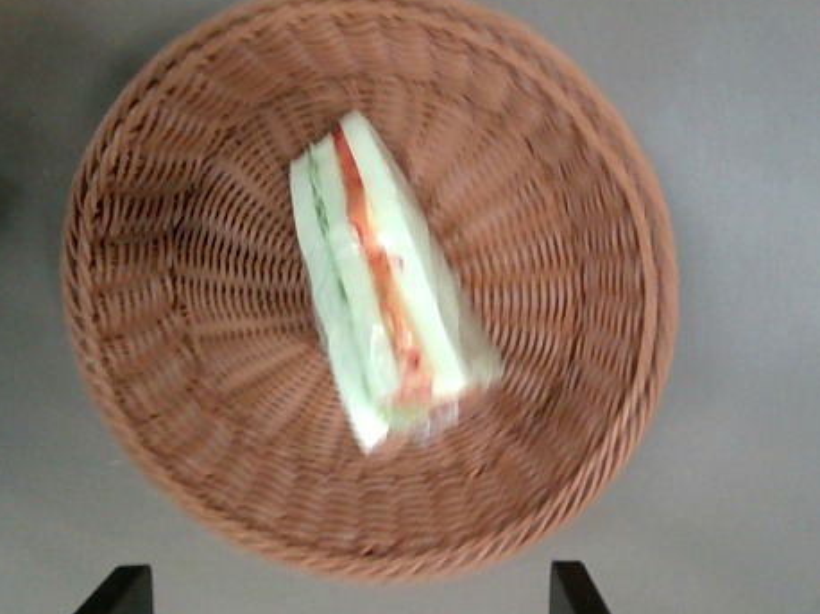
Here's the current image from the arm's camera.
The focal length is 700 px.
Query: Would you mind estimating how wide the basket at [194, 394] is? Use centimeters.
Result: 28.9 cm.
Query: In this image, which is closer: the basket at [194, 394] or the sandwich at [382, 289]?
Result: The sandwich.
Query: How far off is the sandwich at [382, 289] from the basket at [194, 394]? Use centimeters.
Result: 16.5 cm.
